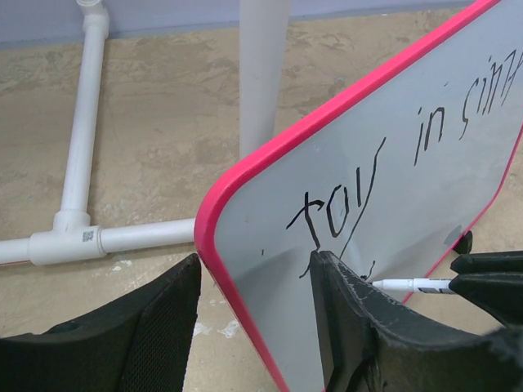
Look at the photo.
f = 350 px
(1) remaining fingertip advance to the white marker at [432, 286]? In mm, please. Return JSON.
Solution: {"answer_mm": 27}
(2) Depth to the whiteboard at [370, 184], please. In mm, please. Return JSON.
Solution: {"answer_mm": 182}
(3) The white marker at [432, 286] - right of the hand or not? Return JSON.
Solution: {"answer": true}
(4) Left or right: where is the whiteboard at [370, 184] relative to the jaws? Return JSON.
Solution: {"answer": "right"}
